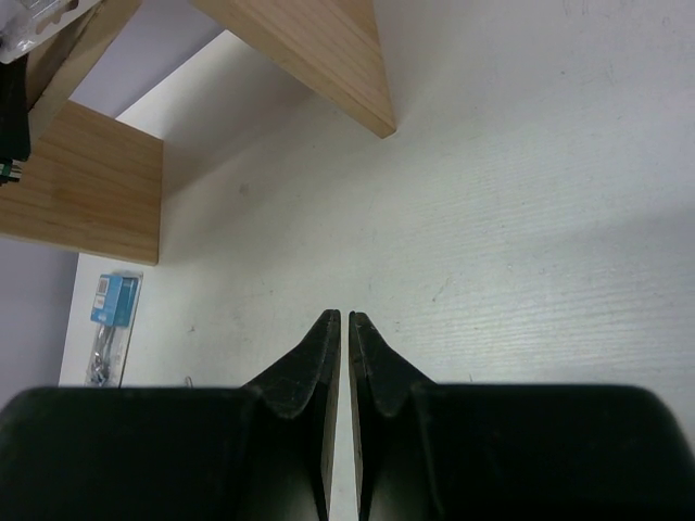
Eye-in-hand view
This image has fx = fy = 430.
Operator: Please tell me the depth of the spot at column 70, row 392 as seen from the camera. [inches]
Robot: The depth is 1.3 in.
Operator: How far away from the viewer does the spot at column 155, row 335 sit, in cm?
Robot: That's 54.3 cm.
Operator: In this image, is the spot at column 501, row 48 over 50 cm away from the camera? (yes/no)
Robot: no
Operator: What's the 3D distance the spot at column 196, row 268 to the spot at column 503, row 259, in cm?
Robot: Estimated: 36.8 cm.
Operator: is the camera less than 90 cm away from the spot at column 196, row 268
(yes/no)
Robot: yes
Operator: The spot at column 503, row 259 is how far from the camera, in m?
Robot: 0.278 m.
